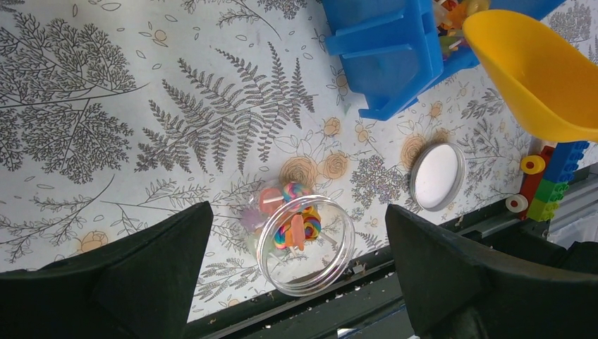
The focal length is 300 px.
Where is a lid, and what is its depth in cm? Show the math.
Pixel: (438, 167)
Edges: (421, 207), (453, 144)
Apparent size = √((453 - 421)² + (207 - 144)²) = 71 px
Actual size ≈ 8.7 cm
Distance = focal length × actual size / apparent size = 300 × 8.7 / 71 = 36.8 cm
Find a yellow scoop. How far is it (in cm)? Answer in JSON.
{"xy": [542, 74], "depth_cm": 21.7}
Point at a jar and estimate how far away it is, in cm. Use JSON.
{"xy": [300, 271], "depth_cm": 31.7}
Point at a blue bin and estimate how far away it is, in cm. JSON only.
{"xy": [385, 44], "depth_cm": 19.8}
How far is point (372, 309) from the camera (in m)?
0.38
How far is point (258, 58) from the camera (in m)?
0.25
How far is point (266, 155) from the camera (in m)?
0.27
